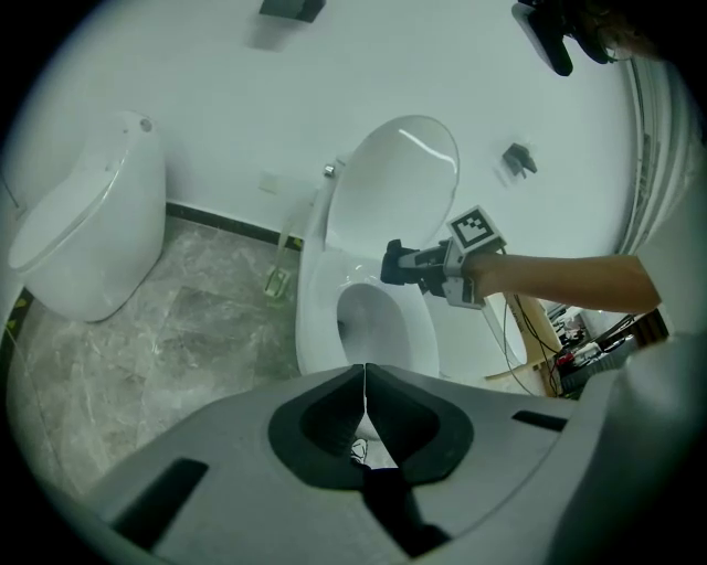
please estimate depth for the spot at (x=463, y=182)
67.8 centimetres
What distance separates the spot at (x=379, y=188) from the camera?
40.1 centimetres
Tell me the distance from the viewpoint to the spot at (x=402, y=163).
36.6 centimetres
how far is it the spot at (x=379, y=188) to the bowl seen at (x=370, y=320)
42.1 centimetres
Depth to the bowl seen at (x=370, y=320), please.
57.8 centimetres
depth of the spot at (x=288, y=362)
58.3 centimetres
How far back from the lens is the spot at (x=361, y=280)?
46.1 centimetres
